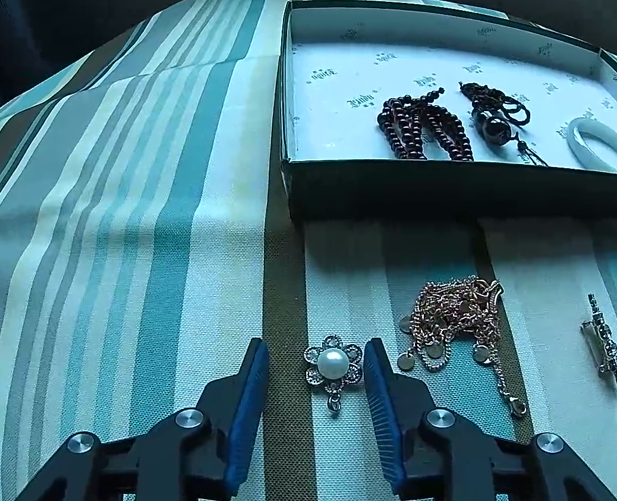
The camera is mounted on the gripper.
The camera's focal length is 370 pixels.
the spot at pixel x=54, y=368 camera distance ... 0.124 m
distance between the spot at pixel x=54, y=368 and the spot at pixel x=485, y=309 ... 0.182 m
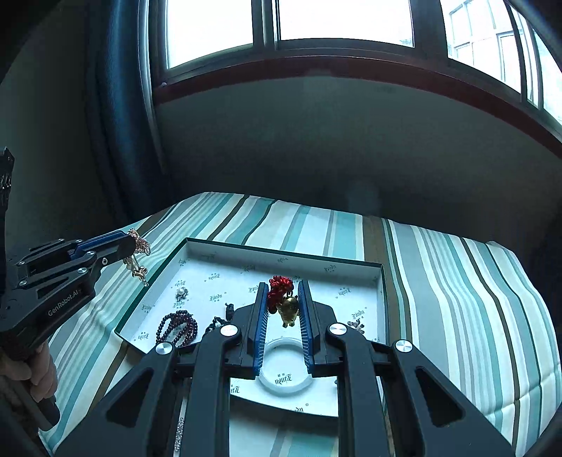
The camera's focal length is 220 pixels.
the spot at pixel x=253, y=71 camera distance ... 0.544 m
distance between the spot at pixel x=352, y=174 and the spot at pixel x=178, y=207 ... 0.555 m
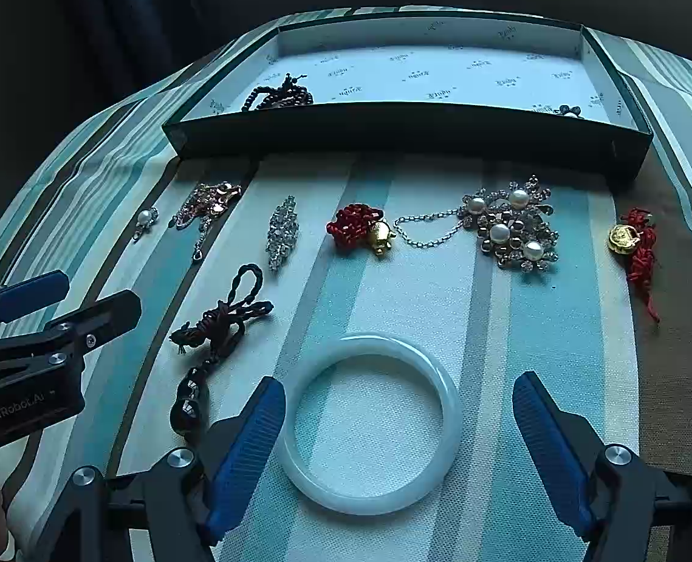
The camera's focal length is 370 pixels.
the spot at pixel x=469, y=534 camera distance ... 0.100 m
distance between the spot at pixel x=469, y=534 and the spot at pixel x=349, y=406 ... 0.066 m
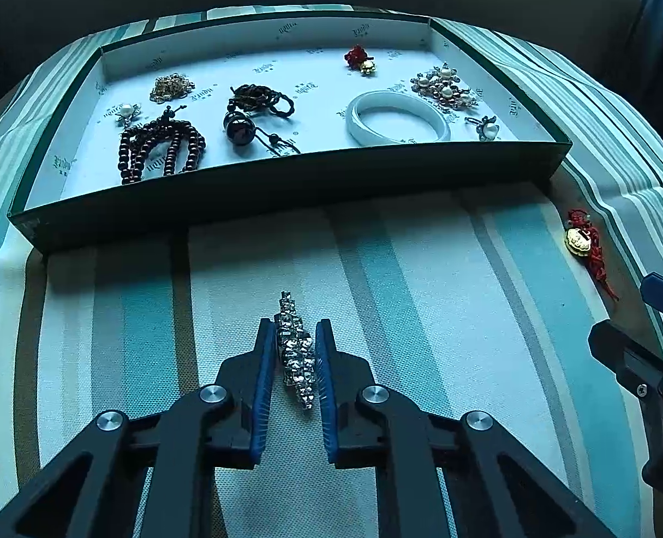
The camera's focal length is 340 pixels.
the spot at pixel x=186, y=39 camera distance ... 0.226 m
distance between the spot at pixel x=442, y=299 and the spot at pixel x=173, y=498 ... 0.131 m
